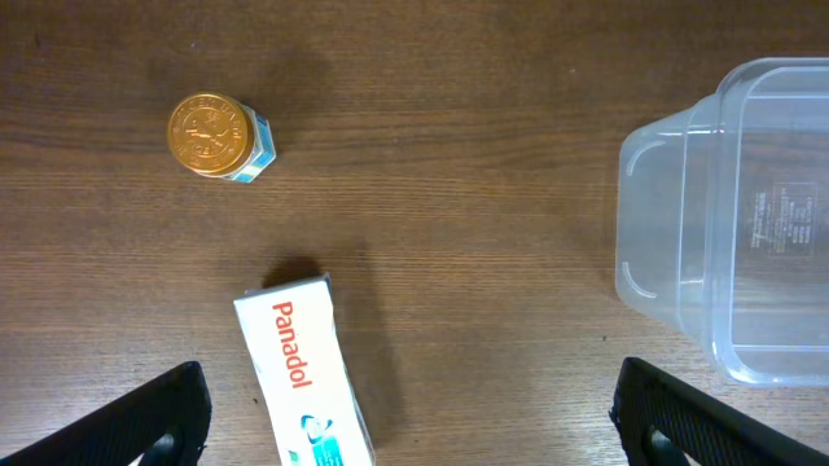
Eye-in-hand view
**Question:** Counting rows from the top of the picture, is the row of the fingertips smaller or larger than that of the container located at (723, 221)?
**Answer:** larger

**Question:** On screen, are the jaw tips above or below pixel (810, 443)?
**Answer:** above

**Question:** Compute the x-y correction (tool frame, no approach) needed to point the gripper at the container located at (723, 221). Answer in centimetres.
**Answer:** right by 12.4, up by 0.3

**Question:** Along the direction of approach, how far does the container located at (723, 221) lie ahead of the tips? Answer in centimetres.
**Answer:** 8.2

